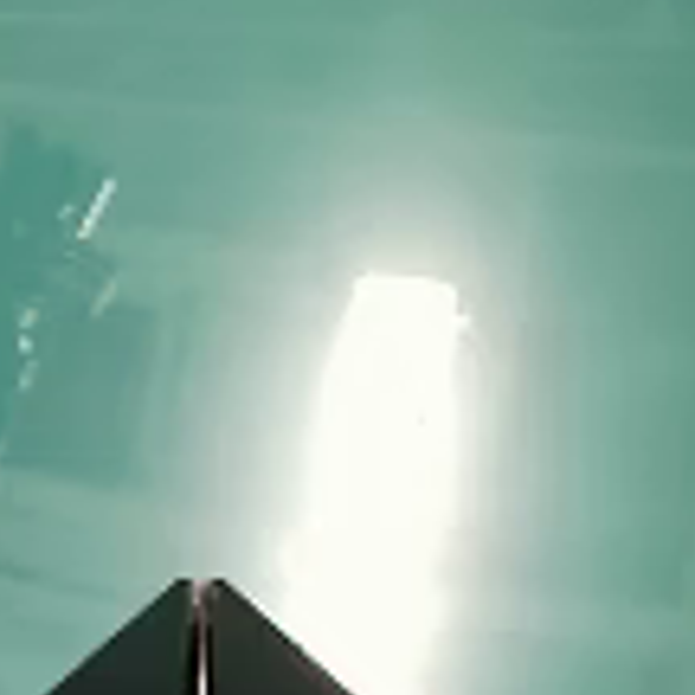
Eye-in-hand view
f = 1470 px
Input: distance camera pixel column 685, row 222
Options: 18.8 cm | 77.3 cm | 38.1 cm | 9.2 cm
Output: 38.1 cm
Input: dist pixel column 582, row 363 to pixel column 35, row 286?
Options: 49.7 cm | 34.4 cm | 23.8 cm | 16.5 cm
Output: 16.5 cm
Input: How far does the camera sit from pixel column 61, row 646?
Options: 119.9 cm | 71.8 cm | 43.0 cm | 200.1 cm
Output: 43.0 cm
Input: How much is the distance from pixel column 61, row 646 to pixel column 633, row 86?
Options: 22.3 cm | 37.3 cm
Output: 22.3 cm
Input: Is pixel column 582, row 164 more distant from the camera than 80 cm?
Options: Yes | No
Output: No
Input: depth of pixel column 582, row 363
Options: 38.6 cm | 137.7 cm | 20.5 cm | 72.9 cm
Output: 38.6 cm
